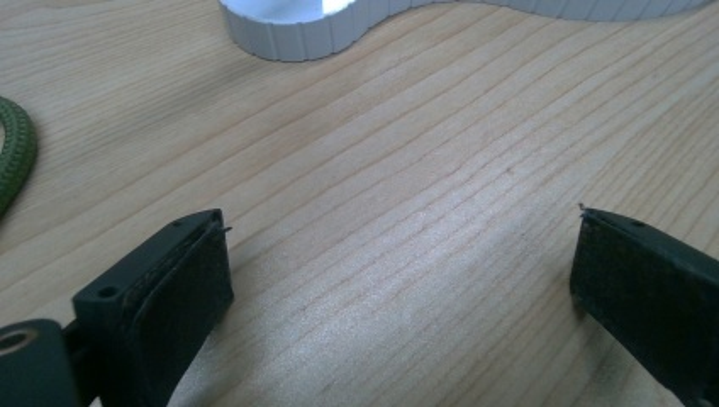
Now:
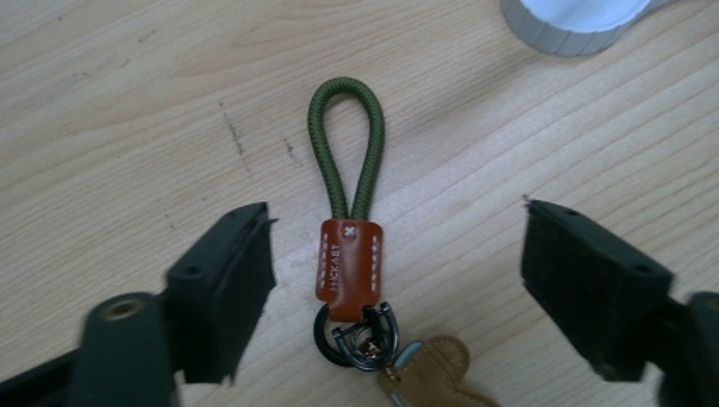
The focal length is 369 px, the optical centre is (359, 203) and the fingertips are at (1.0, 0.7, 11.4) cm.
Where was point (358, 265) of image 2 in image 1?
out of view
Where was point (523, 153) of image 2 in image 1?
[225, 173]
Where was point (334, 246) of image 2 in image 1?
out of view
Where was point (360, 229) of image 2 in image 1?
out of view
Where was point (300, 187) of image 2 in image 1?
out of view
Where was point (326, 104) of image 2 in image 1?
out of view
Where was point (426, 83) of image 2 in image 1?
[114, 102]
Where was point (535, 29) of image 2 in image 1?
[241, 29]
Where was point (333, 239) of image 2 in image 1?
out of view
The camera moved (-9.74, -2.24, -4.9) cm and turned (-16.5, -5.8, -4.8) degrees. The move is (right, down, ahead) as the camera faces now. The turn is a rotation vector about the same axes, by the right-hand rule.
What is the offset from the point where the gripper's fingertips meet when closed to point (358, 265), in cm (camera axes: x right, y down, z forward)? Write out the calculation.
Same point in image 1: out of view, so can't triangulate
Depth: about 14.4 cm
Right of the camera = (x - centre x) * depth / focal length = (358 - 359) * 14.4 / 369 = 0.0 cm
Down from the camera = (y - centre y) * depth / focal length = (265 - 203) * 14.4 / 369 = 2.4 cm
Offset = (right, down, depth) - fingertips = (0.0, 2.4, 14.4) - (1.0, 0.7, 11.4) = (-1.0, 1.7, 3.0) cm
Would closing now pinch that exact spot? no
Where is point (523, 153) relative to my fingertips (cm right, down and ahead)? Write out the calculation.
Same point in image 1: (225, 173)
Lens distortion: small
Corrected for the turn = (225, 173) rotated by (16.5, 5.8, 4.8) degrees = (266, 53)
Shift in x = 266 - 523 = -257 px
Pixels from centre = 266 - 359 = -93 px
Depth = (focal length * move right - pixels from centre * move ahead) / shift = (369 * (-9.74) - (-93) * (-4.9)) / (-257) = (-3594.06 - 455.7) / (-257) = -4049.76 / (-257) = 15.8 cm
Right of the camera = (x - centre x) * depth / focal length = (523 - 359) * 15.8 / 369 = 7.0 cm
Down from the camera = (y - centre y) * depth / focal length = (153 - 203) * 15.8 / 369 = -2.1 cm
Offset = (right, down, depth) - fingertips = (7.0, -2.1, 15.8) - (1.0, 0.7, 11.4) = (6.0, -2.8, 4.4) cm
Would closing now pinch that exact spot? no
